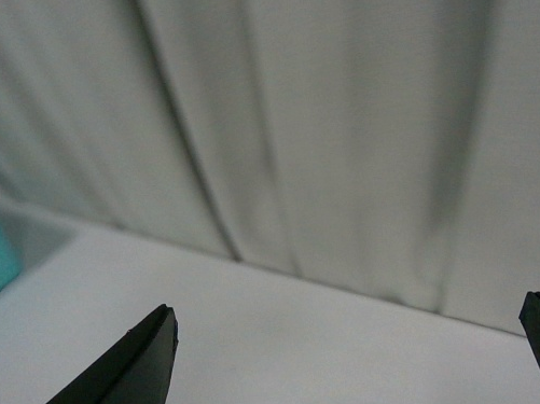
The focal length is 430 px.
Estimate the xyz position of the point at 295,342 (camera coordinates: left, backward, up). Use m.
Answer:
(-0.025, -0.411, -0.136)

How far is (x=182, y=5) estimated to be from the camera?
0.301 m

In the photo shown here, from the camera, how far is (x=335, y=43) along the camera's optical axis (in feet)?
0.838

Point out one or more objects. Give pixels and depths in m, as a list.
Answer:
- curtain (328, 110): 0.288 m

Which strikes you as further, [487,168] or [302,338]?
[302,338]

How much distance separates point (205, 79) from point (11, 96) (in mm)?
256

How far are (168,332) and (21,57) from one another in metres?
0.404

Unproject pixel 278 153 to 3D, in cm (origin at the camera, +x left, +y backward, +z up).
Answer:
(-0.7, -33.0, 3.7)

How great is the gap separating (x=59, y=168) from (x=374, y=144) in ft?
1.304

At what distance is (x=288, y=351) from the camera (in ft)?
1.327

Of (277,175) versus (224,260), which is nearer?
(277,175)

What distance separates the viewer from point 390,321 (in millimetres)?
407

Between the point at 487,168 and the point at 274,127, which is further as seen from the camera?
the point at 274,127

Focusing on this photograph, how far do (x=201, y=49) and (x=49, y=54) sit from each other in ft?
0.505

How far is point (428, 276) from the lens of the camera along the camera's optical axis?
14.18 inches

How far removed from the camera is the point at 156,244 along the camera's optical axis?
1.871 ft

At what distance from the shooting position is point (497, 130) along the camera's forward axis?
24.0cm

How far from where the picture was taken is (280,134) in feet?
1.036
